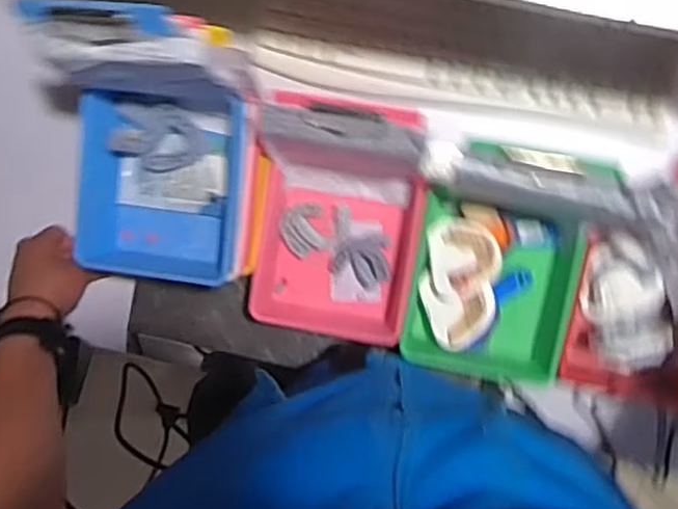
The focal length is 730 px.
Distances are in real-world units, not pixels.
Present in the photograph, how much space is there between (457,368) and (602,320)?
0.152m

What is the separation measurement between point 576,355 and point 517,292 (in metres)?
0.086

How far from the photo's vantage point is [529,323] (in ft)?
2.441

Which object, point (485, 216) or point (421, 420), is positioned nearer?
point (421, 420)

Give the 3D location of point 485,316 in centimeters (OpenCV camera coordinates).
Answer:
(14.4, 6.1, 72.0)

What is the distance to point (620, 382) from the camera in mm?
716

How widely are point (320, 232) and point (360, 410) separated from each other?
329 mm

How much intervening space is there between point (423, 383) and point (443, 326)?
185mm

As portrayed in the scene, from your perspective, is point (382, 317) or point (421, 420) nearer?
point (421, 420)

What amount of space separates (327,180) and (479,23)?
21.6cm

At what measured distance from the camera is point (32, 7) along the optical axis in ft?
1.714

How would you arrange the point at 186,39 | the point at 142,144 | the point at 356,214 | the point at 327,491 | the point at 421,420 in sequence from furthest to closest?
the point at 356,214, the point at 142,144, the point at 186,39, the point at 421,420, the point at 327,491

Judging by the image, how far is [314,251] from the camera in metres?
0.761

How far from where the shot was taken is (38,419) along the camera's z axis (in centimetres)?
57.5

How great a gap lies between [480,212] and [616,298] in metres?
0.160

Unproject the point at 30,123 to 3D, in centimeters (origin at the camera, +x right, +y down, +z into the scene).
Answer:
(-37.8, -16.1, 89.1)

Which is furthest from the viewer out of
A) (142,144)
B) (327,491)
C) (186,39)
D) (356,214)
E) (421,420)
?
(356,214)

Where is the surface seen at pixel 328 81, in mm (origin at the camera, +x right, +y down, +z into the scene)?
(-10, -175, 737)

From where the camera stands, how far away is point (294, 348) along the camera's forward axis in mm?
782

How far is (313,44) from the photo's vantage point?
72.7 cm

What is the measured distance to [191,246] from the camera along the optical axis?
70.6 cm

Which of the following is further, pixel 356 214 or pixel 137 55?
pixel 356 214

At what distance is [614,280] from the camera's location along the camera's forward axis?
0.724 meters
